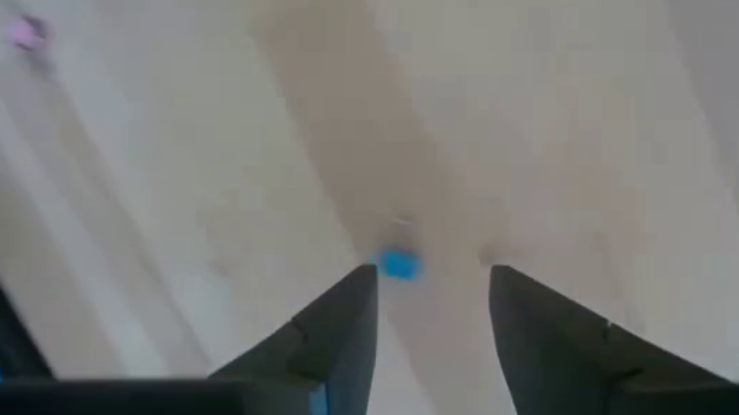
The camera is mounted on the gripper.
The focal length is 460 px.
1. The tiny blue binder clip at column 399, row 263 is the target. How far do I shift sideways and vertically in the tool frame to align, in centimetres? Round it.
Go 1 centimetre to the left and 3 centimetres down.
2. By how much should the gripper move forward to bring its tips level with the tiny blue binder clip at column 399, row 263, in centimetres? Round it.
7 centimetres.
